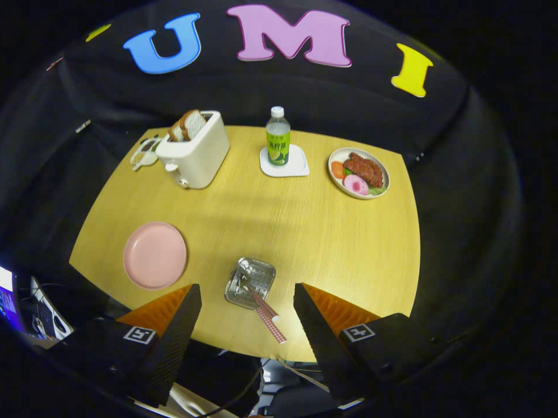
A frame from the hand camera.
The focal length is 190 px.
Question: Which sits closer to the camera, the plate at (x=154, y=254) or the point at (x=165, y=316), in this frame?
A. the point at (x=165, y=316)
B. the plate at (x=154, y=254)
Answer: A

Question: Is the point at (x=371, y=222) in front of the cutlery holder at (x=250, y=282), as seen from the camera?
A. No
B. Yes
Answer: A

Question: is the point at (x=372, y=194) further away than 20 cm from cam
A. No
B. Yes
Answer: B

